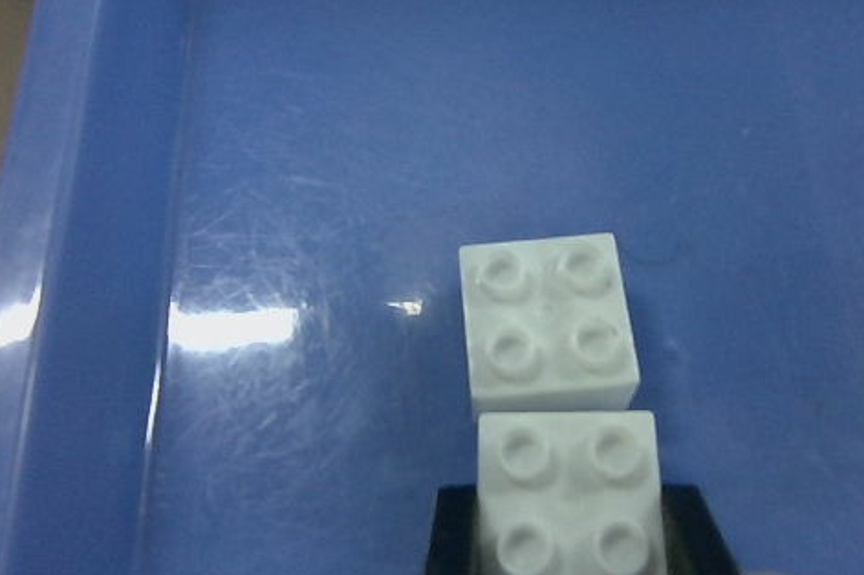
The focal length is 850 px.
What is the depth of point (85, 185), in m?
0.171
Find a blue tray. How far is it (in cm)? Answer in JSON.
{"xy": [764, 39], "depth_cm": 22.4}
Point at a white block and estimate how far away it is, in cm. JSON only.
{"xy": [568, 480], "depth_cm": 14.8}
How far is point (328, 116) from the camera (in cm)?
21.1
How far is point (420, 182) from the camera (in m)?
0.202
